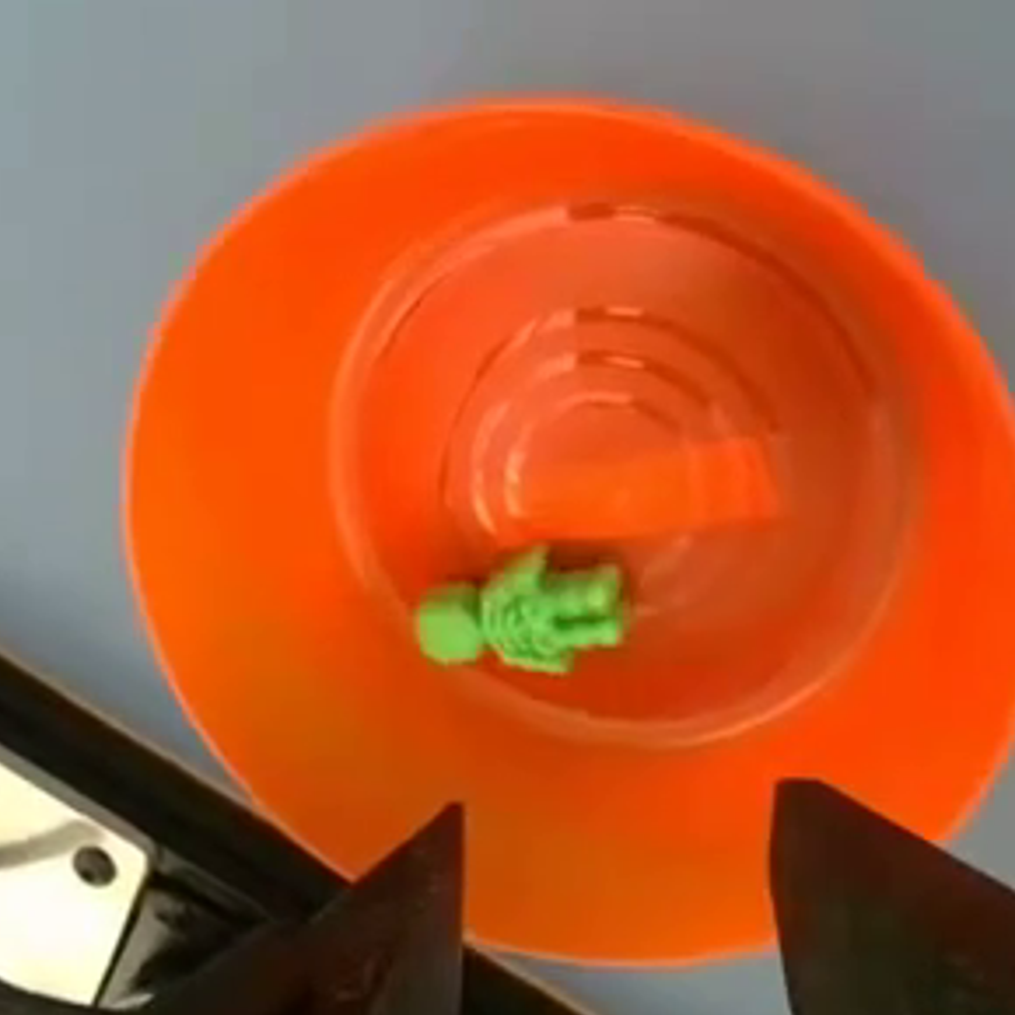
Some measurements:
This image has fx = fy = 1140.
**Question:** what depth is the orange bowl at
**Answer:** 172mm

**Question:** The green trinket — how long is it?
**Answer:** 34mm

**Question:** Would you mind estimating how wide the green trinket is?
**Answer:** 20mm

